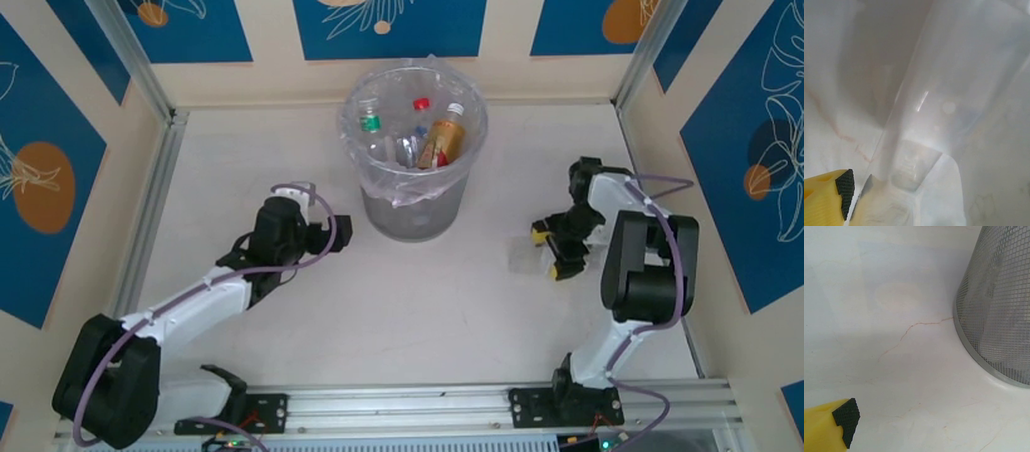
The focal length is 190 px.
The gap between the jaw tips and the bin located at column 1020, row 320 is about 4.2 in.
